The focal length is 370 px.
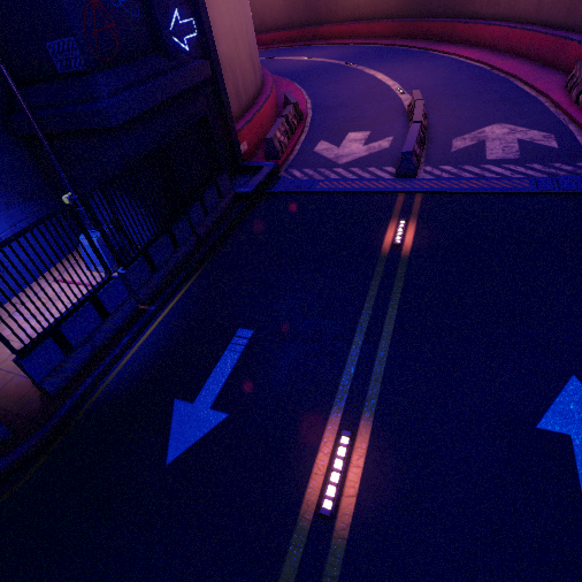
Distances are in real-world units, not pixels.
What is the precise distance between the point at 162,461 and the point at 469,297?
6344 mm

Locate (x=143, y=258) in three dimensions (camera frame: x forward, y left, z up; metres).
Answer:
(8.39, 3.45, 0.77)

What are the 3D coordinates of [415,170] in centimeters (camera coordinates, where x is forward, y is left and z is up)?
(1151, -383, 373)

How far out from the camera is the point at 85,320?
23.9 feet

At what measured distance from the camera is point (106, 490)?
5545 millimetres

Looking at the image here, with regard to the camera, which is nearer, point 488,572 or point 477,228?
point 488,572

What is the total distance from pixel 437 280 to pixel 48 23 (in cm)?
1003

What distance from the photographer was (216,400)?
649 centimetres

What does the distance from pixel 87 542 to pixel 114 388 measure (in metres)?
2.64

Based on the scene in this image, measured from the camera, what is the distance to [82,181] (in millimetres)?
9858

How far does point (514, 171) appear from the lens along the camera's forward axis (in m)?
11.0

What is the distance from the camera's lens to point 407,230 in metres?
9.54

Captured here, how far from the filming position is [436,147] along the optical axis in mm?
13170

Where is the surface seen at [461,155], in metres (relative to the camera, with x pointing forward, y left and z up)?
(12.35, -5.60, 4.47)

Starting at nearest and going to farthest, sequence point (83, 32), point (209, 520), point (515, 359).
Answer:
point (209, 520) → point (515, 359) → point (83, 32)

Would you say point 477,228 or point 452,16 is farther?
point 452,16

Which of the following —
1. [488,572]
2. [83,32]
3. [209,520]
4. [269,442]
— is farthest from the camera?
[83,32]

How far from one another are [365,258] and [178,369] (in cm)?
495

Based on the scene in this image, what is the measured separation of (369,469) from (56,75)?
10607 millimetres

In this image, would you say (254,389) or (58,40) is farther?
(58,40)

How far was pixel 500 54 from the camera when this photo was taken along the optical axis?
21.0 m

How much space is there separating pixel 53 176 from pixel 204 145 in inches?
175

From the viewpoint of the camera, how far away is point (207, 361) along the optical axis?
7206 mm
